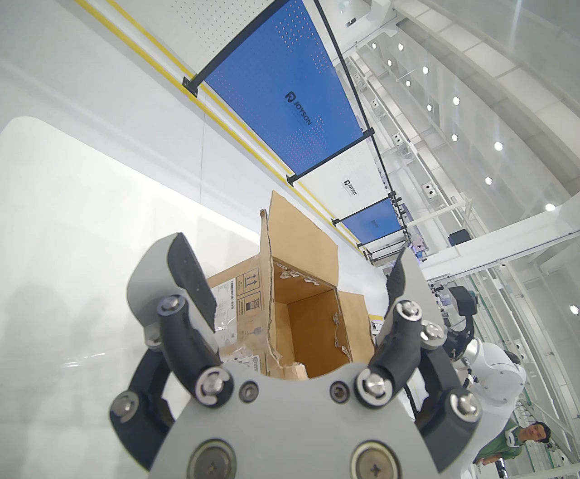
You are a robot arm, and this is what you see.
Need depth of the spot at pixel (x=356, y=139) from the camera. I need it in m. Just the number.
2.45
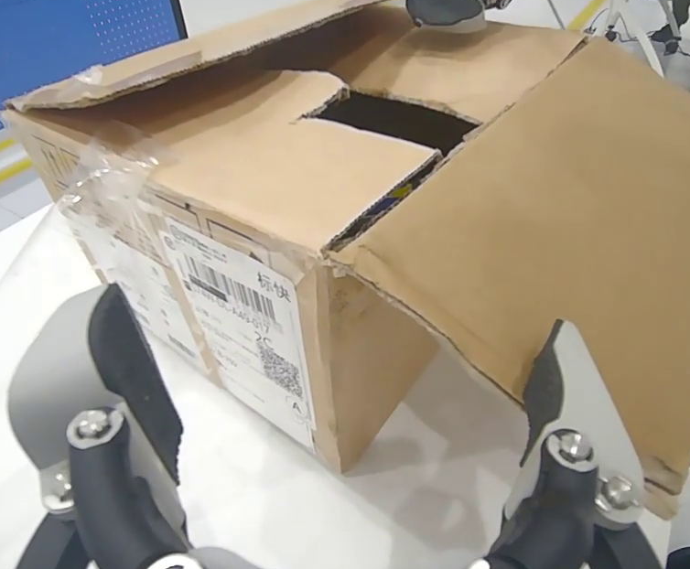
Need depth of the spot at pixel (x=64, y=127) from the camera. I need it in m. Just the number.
0.22
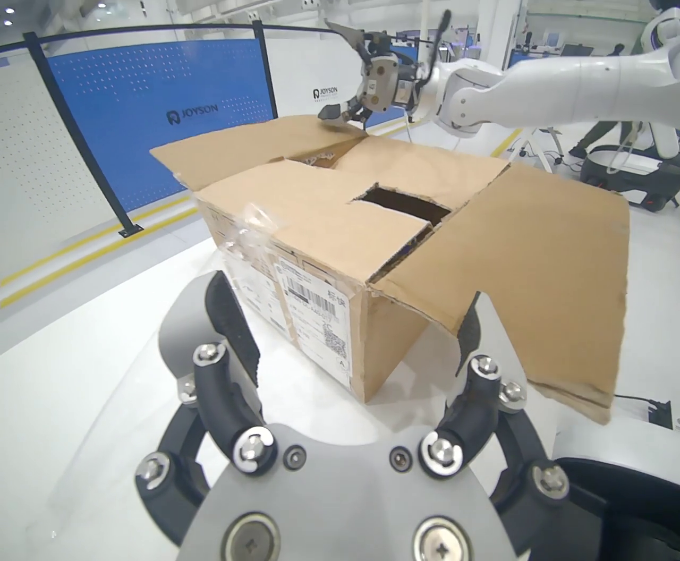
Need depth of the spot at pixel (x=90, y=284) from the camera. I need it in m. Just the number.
1.38
